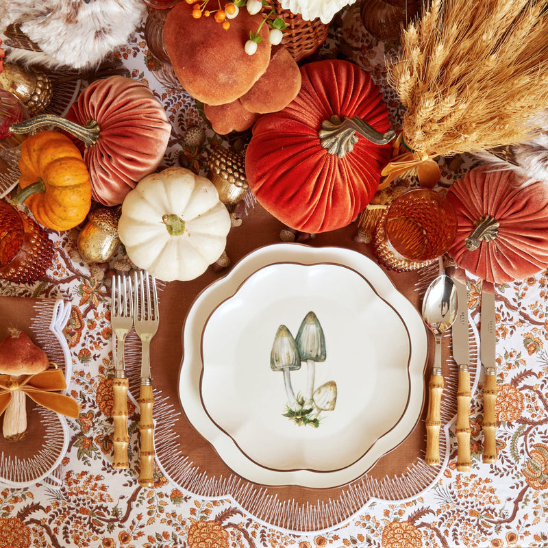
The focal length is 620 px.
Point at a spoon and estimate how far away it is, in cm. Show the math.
Position in the image: (438, 326)
Edges: (431, 464), (442, 274)
Size in the image = sqrt((442 - 431)^2 + (464 - 274)^2) = 190 px
Actual size: about 20.6 cm
Depth = focal length * actual size / size in the image = 620 * 20.6 / 190 = 67.2 cm
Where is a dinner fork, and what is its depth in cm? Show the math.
Position in the image: (146, 394)
Edges: (142, 270), (146, 486)
Size in the image = sqrt((146 - 142)^2 + (486 - 270)^2) = 216 px
Actual size: about 23.0 cm
Depth = focal length * actual size / size in the image = 620 * 23.0 / 216 = 66.0 cm
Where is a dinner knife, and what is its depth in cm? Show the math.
Position in the image: (462, 379)
Edges: (459, 281), (464, 471)
Size in the image = sqrt((464 - 459)^2 + (471 - 281)^2) = 190 px
Actual size: about 20.7 cm
Depth = focal length * actual size / size in the image = 620 * 20.7 / 190 = 67.5 cm
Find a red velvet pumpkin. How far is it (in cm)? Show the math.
Position in the image: (304, 155)
Edges: (290, 225), (352, 64)
Size in the image = sqrt((352 - 290)^2 + (225 - 64)^2) = 173 px
Actual size: about 16.7 cm
Depth = focal length * actual size / size in the image = 620 * 16.7 / 173 = 59.8 cm
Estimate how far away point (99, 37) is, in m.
0.59
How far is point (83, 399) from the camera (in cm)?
67.7
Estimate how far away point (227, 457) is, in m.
0.66
